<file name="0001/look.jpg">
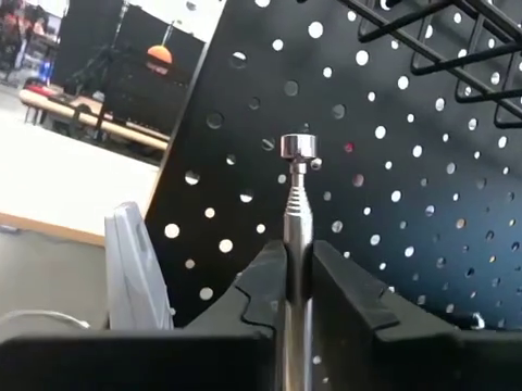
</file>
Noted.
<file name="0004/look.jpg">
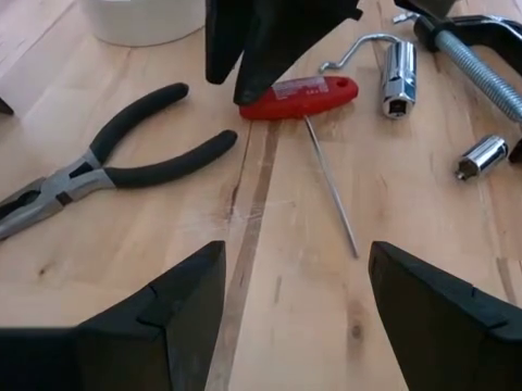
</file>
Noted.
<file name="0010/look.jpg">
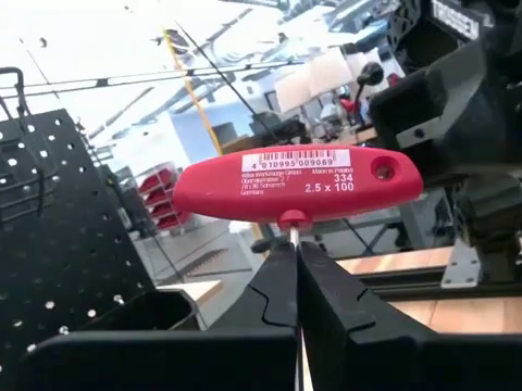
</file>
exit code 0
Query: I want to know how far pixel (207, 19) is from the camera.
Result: 430.6cm
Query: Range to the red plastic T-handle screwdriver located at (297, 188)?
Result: 10.8cm
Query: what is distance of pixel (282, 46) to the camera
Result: 480.2cm
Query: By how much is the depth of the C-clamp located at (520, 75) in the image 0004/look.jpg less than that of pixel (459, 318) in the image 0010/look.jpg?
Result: 22.7cm
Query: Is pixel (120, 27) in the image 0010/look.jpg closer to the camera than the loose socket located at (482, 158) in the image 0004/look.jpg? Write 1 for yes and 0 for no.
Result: 0
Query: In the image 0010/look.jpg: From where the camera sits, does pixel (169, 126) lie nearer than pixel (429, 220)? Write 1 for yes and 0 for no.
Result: 0
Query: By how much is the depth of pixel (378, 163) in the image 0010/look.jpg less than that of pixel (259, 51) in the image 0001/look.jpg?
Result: 3.3cm
